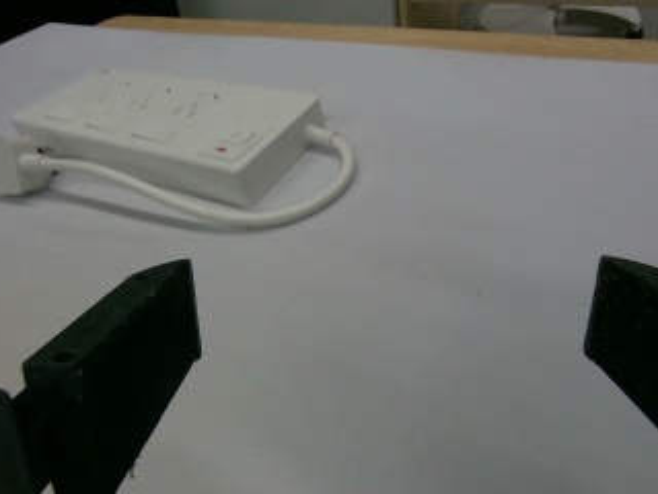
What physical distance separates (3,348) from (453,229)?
211mm

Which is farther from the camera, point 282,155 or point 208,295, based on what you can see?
point 282,155

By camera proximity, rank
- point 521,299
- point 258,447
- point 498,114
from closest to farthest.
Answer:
point 258,447
point 521,299
point 498,114

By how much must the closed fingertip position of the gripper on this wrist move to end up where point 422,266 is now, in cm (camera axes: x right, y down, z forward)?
(2.7, 0.2, 8.6)

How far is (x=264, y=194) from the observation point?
0.25m

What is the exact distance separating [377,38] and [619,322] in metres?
0.43

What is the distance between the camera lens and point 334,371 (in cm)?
16.8

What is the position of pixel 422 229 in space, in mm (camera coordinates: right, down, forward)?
(45, -8, 214)

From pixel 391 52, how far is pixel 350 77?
2.00 inches

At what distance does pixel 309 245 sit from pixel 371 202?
1.65 inches

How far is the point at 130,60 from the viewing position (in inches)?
17.70

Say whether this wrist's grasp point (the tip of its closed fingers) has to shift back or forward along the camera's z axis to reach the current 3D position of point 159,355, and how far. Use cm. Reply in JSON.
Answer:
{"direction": "back", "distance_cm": 3.2}

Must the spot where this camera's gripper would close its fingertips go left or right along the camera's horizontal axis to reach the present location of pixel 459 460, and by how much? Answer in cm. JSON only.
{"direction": "right", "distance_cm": 2.6}

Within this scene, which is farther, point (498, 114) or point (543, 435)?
point (498, 114)

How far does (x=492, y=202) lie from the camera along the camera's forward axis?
0.720ft

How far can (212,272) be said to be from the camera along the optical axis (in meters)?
0.22

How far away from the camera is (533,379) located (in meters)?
0.15

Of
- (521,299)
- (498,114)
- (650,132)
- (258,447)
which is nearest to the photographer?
(258,447)

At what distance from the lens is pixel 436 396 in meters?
0.15

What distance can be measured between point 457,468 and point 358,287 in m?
0.08

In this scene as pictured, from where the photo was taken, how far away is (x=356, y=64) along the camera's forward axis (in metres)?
0.36

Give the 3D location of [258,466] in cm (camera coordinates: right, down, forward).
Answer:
(-2.3, 7.2, 14.8)

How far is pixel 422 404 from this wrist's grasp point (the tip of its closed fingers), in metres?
0.07

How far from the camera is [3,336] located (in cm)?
21.0

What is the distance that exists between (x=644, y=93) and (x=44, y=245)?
36.9cm

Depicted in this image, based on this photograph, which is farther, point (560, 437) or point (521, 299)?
point (521, 299)

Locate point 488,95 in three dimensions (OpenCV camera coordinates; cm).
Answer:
(10.8, -10.2, 29.6)
